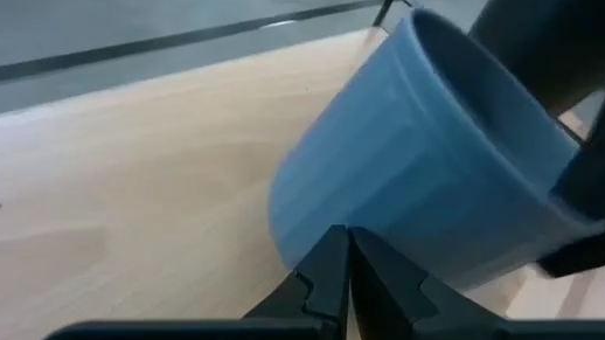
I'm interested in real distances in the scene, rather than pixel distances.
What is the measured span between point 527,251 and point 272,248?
0.334 feet

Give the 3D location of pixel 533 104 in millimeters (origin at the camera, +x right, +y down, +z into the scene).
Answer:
(81, -23, 130)

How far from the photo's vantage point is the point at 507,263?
0.101 m

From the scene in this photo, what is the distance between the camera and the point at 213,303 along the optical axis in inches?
5.69

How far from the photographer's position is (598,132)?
0.331 feet

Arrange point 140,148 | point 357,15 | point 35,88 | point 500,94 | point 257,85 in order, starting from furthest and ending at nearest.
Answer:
point 357,15 → point 35,88 → point 257,85 → point 140,148 → point 500,94

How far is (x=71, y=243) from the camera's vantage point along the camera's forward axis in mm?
140

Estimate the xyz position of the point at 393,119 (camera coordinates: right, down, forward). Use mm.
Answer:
(22, -12, 90)

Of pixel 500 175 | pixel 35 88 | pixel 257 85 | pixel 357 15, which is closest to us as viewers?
pixel 500 175

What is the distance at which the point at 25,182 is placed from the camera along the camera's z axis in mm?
146

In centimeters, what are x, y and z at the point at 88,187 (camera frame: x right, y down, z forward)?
(-8.6, 0.7, 15.3)

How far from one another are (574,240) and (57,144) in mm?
185

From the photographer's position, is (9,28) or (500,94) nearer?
(500,94)

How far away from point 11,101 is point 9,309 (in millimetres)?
1295

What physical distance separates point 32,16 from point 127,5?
35.9 centimetres

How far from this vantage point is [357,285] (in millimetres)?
88

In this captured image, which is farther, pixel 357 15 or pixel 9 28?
pixel 357 15

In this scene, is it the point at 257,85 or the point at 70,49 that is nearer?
the point at 257,85

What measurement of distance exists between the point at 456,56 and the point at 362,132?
5.9 centimetres

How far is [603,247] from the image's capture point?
0.320ft

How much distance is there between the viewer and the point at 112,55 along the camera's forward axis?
1405 mm

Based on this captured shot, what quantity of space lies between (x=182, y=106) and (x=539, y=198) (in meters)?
0.162

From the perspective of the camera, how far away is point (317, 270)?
75 mm
